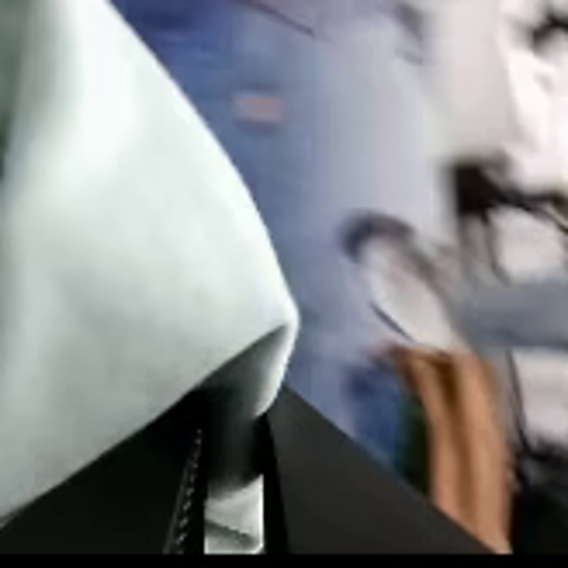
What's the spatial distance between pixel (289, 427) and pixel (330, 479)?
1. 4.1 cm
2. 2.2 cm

2. 2.2 cm

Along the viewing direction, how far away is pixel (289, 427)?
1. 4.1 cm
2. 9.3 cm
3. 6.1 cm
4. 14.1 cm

4. 14.1 cm

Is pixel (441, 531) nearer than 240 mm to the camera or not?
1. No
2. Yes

2. Yes

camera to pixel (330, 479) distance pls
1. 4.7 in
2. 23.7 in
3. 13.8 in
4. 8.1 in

1. 4.7 in

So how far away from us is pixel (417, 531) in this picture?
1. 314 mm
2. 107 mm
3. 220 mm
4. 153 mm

2. 107 mm

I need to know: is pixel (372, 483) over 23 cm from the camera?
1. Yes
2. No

2. No

